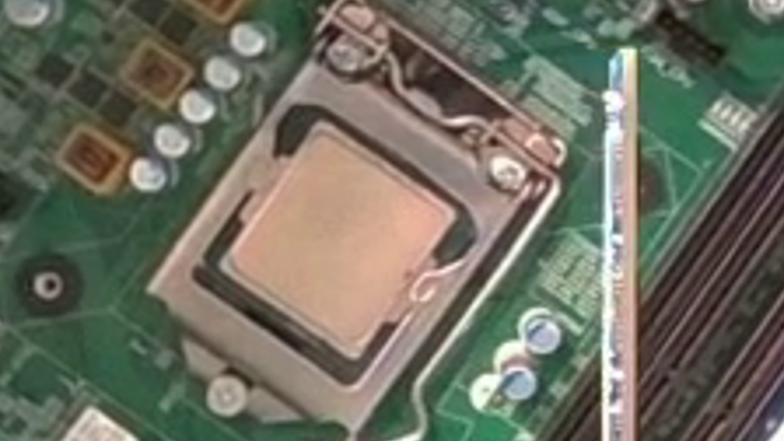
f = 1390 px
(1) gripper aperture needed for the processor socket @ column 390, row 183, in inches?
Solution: 1.9 in.
